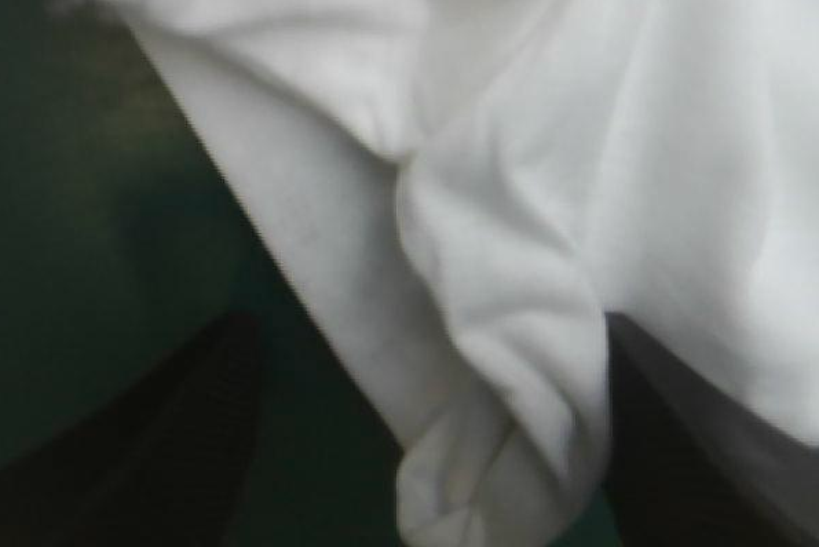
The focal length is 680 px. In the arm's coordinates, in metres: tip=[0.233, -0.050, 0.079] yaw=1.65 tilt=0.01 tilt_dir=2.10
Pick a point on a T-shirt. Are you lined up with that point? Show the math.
T-shirt: at (509, 342)
Spot straight below the gripper: (429, 361)
Gap right in the image ≈ 0.012 m
Gap up in the image ≈ 0.012 m
Image right, in the arm's axes = (cos(yaw), sin(yaw)) = (cos(1.65), sin(1.65)) = (-0.079, 0.997)
Image up, in the arm's axes = (-sin(yaw), cos(yaw)) = (-0.997, -0.079)
Move = gap right · image right + gap up · image up = 0.012 · (-0.079, 0.997) + 0.012 · (-0.997, -0.079) = (-0.013, 0.011) m
New position = tip + move = (0.233, -0.050) + (-0.013, 0.011) = (0.220, -0.039) m
Distance to move = √((-0.013)² + 0.011²) = 0.017 m
Lined up (within 0.02 m)? 0.017 < 0.02, so yes
